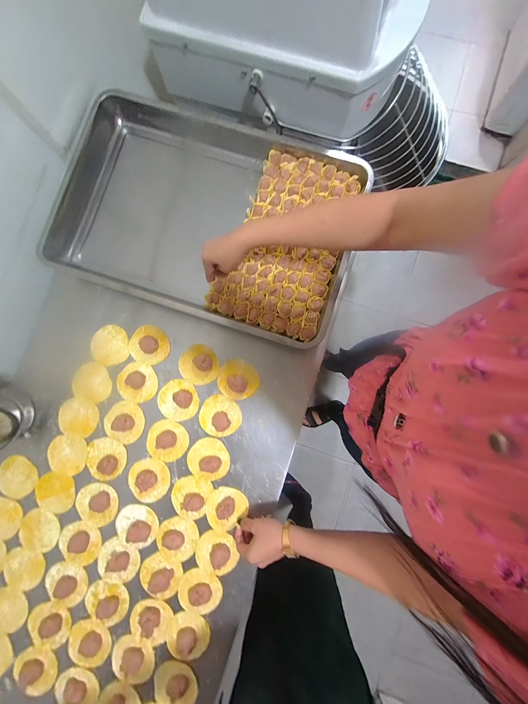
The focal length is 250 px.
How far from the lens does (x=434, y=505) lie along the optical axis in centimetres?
19.1

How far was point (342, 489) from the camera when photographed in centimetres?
120.0

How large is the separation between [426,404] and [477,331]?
0.07 m

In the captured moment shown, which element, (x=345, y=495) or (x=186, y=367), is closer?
(x=186, y=367)

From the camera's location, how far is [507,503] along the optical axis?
155mm

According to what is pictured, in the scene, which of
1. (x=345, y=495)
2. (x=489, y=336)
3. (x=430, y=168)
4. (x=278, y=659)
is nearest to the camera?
(x=489, y=336)

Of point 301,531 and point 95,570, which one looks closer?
point 301,531

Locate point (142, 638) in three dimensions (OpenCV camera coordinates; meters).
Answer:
(-0.225, 0.532, 0.459)

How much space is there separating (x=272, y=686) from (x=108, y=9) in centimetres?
141.2

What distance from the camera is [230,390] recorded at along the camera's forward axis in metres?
0.50

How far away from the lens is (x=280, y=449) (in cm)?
49.1

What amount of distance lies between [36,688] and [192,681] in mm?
292

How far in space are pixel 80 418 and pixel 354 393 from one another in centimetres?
54.2

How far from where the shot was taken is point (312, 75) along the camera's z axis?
46.1 centimetres

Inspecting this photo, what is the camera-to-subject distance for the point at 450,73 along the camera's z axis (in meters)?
1.19

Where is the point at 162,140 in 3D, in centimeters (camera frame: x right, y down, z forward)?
(-21.8, -45.4, 53.1)

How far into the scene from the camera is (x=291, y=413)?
1.624ft

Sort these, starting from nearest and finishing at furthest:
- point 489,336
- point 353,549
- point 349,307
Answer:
1. point 489,336
2. point 353,549
3. point 349,307

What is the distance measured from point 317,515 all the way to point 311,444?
30.9cm

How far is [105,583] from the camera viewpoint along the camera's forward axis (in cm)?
48.0

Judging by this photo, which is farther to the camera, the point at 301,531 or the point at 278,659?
the point at 278,659

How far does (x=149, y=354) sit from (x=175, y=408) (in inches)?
4.88

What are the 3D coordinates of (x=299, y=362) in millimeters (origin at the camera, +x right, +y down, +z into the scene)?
(72, 21, 499)
